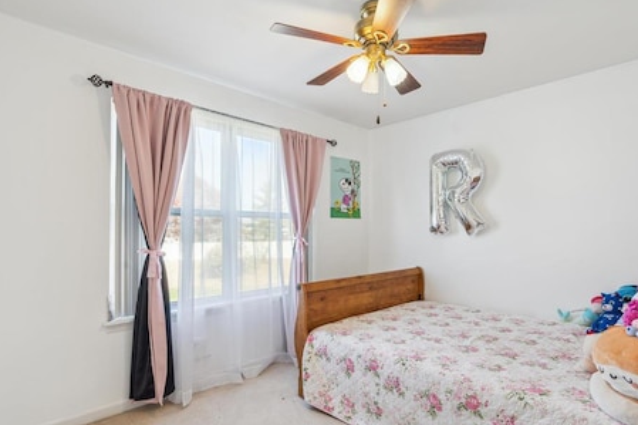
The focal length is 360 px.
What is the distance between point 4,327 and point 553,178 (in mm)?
3606

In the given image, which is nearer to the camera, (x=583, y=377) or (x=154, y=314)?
(x=583, y=377)

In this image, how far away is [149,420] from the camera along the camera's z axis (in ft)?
7.52

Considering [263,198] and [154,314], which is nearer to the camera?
[154,314]

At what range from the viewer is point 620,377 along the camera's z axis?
1.25 metres

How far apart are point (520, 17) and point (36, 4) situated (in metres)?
2.49

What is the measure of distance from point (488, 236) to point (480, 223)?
0.13m

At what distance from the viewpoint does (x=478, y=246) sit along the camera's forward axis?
120 inches

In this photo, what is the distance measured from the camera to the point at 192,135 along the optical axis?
2728 millimetres

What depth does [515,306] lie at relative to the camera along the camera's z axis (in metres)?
2.79

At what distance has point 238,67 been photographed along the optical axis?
2630 millimetres

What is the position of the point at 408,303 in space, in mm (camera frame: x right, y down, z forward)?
(827, 833, 3214)

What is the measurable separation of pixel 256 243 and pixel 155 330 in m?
0.97

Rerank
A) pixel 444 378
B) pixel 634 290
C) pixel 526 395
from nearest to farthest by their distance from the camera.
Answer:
pixel 526 395, pixel 444 378, pixel 634 290

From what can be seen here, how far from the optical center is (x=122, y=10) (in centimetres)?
203

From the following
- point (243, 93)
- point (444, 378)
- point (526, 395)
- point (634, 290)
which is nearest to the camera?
point (526, 395)

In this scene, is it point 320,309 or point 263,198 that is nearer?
point 320,309

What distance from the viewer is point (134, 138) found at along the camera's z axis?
7.90 feet

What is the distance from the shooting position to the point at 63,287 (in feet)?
7.35

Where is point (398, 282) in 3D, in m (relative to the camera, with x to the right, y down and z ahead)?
(0.73, 0.63, 3.19)

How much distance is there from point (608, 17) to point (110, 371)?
3.53m

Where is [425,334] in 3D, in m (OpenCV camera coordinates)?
(0.70, 0.80, 2.29)

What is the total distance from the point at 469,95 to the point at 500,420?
96.1 inches
